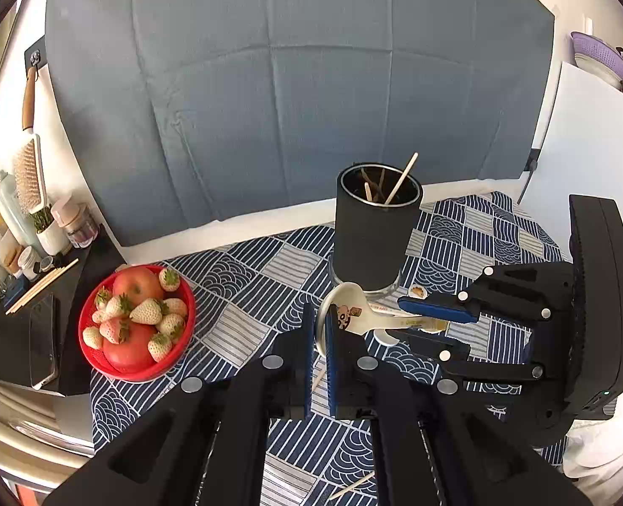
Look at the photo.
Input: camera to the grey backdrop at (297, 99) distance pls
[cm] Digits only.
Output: 36.2
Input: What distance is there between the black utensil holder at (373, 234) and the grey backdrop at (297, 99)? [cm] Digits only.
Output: 25.1
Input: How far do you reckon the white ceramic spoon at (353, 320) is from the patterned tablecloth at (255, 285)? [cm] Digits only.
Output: 28.0
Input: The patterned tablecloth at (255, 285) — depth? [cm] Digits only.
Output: 39.2
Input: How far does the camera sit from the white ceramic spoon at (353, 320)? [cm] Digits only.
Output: 13.5
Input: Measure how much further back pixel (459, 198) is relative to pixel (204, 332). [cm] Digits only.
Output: 20.4
